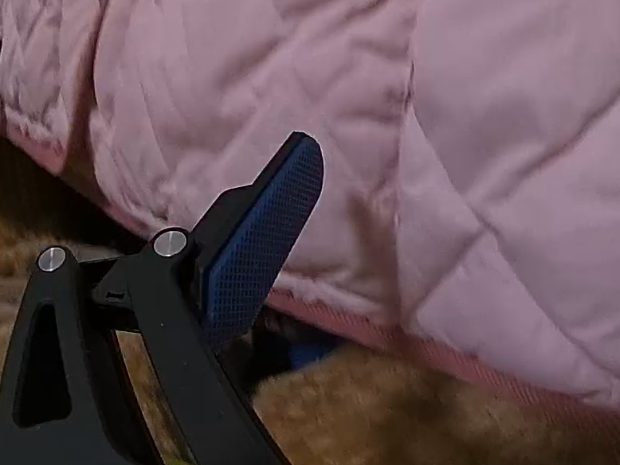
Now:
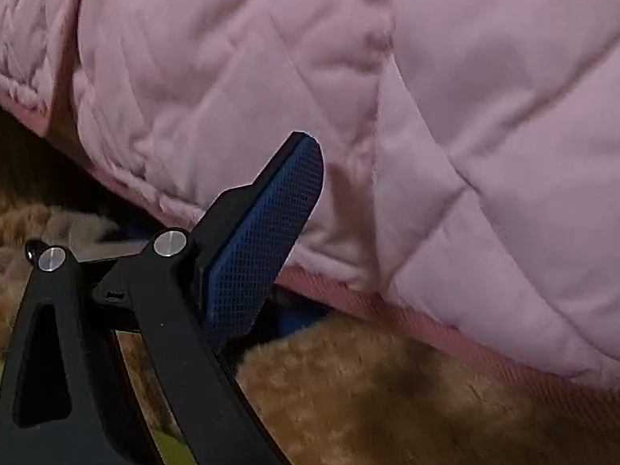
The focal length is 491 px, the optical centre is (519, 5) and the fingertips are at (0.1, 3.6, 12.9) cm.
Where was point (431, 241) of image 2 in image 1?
[452, 279]
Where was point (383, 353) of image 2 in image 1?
[400, 383]
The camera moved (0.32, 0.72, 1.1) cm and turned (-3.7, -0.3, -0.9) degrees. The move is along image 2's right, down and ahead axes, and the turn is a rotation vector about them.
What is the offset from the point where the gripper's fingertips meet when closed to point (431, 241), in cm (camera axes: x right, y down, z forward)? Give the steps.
In image 1: (452, 279)
Lens distortion: large, but it has little effect on this depth
Corrected for the turn = (452, 279) rotated by (3.7, 0.3, 0.9) degrees = (453, 238)
Parallax in x = 453 - 431 = 22 px
Pixels from centre = 453 - 519 = -66 px
Depth = (focal length × move right - pixels from centre × move ahead) / parallax = (491 × 0.32 - (-66) × 1.1) / 22 = (157.12 - (-72.6)) / 22 = 229.72 / 22 = 10.4 cm
Right of the camera ≈ -2.1 cm
Down from the camera ≈ 5.5 cm
Offset = (right, down, depth) - fingertips = (-2.1, 5.5, 10.4) - (0.1, 3.6, 12.9) = (-2.2, 1.9, -2.5) cm
Between the fingers? maybe
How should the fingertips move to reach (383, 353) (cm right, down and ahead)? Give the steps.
In image 1: (400, 383)
Lens distortion: too large to triangulate
Depth ≈ 14.0 cm
Right of the camera ≈ -5.0 cm
Down from the camera ≈ 12.7 cm
Offset = (right, down, depth) - fingertips = (-5.0, 12.7, 14.0) - (0.1, 3.6, 12.9) = (-5.1, 9.1, 1.1) cm
Between the fingers? no
